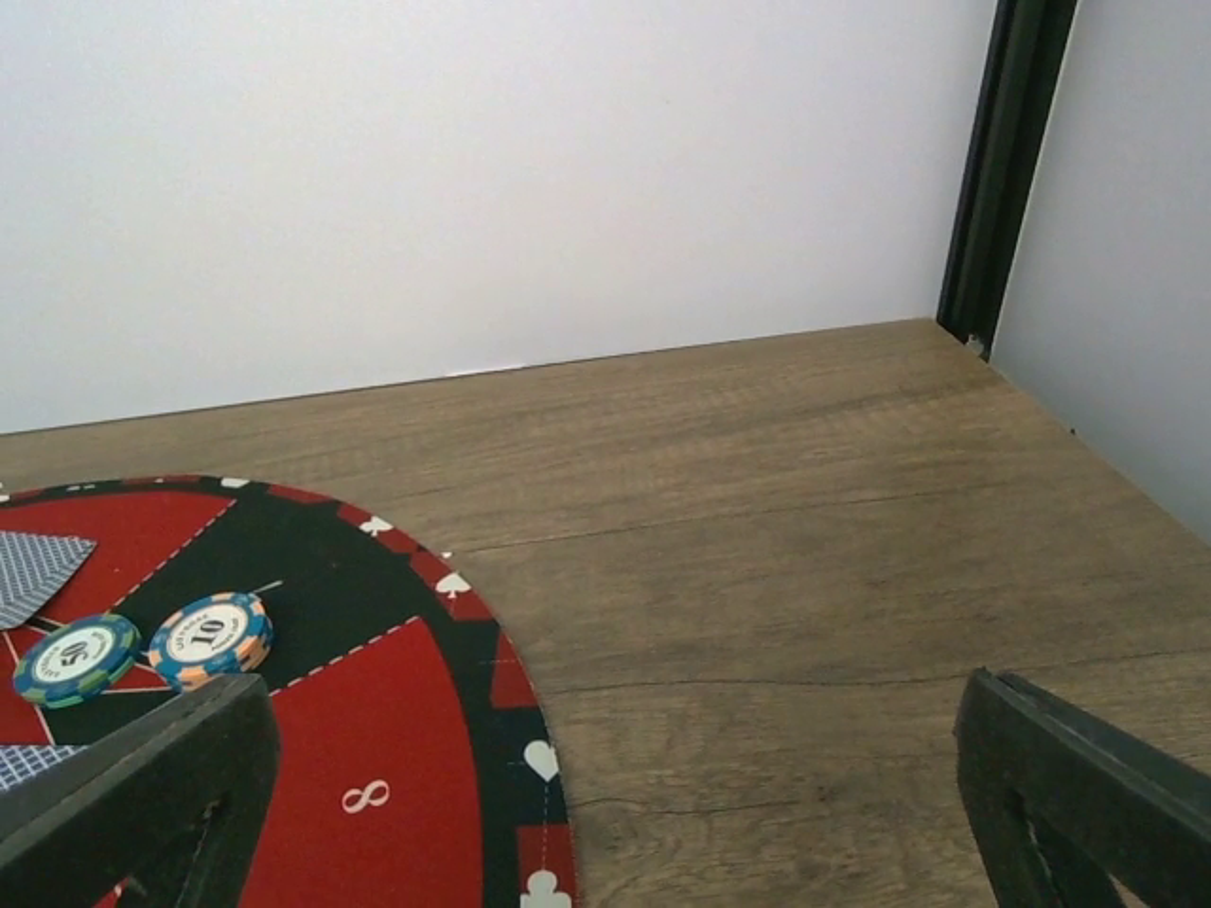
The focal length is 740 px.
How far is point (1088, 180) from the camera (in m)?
0.388
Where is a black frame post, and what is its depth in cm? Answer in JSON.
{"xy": [1001, 171], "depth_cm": 43.6}
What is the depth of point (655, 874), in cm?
19.9
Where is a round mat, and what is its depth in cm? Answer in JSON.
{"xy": [381, 759], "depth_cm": 23.3}
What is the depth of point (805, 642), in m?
0.263
